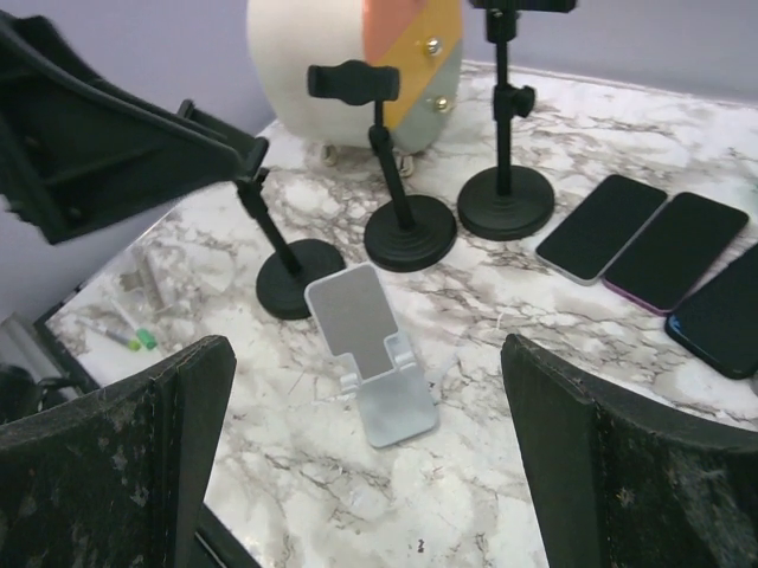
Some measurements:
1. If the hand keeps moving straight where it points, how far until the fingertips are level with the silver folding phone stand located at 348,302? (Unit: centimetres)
about 16.0 centimetres
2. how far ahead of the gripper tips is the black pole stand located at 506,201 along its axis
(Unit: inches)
about 13.0 inches
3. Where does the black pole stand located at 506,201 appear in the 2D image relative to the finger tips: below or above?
above
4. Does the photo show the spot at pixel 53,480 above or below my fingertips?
below
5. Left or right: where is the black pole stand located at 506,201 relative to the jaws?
right
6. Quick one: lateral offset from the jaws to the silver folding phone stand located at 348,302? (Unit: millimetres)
22 millimetres to the left
